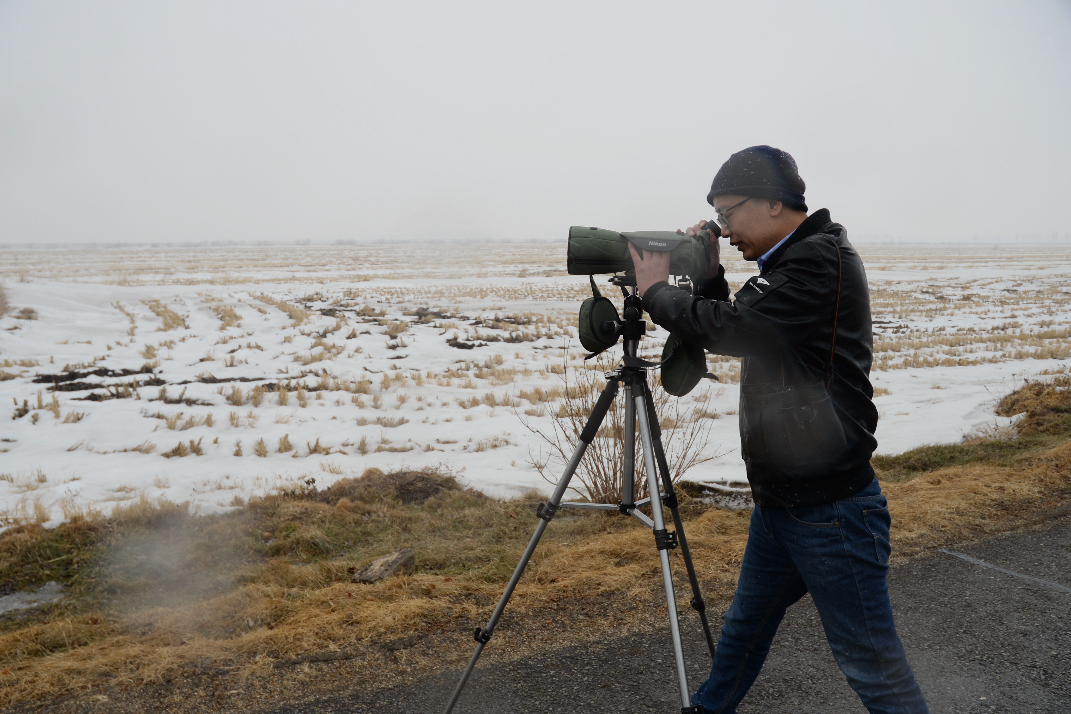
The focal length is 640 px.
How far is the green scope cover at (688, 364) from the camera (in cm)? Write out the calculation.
Opposite edges: (669, 335), (694, 386)
Physical size ≈ 20.1 cm
Size in the image = √((694 − 669)² + (386 − 335)²) = 57 px
Distance = focal length × physical size ÷ size in the image = 640 × 20.1 ÷ 57 = 225.7 cm
